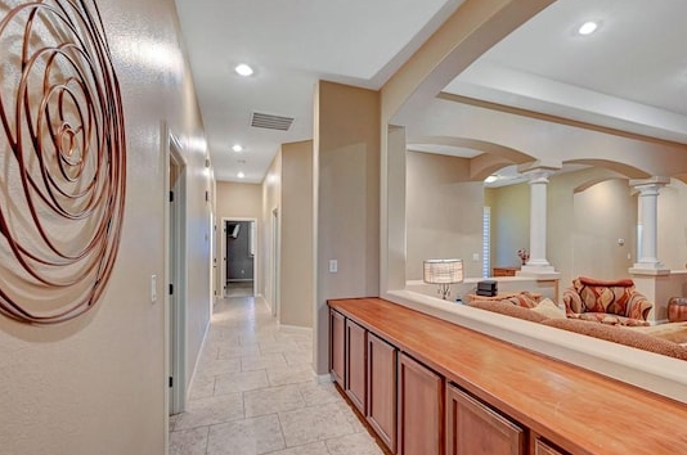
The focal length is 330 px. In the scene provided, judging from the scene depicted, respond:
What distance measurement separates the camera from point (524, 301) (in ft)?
10.1

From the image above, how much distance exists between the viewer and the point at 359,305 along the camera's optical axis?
10.3 ft

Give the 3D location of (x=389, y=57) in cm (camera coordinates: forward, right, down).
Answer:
(299, 41, -150)

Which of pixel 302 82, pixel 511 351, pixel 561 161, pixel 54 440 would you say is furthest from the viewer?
pixel 561 161

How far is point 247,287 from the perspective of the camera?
11184 millimetres

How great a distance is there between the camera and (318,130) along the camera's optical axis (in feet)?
11.2

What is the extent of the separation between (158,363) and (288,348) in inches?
104

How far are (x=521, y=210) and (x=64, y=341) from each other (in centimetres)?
1015

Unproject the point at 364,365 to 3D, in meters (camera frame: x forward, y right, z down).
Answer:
(2.48, 0.17, 1.06)

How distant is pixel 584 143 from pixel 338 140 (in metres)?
3.38

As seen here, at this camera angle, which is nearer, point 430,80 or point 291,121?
point 430,80

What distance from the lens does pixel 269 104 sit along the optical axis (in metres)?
4.06

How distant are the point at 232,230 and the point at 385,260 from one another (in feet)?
33.5

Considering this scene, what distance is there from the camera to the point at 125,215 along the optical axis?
135 centimetres

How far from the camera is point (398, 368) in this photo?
1.98 m

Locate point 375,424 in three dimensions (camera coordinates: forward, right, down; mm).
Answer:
(2271, 229, 1403)

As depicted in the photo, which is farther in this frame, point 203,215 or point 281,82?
point 203,215

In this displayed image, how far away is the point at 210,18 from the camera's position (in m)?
2.61

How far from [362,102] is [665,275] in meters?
5.74

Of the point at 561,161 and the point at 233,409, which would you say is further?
the point at 561,161

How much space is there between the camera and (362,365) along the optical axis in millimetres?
2539

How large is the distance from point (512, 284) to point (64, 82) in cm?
511

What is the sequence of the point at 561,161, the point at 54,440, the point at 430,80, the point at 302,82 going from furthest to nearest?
the point at 561,161 → the point at 302,82 → the point at 430,80 → the point at 54,440
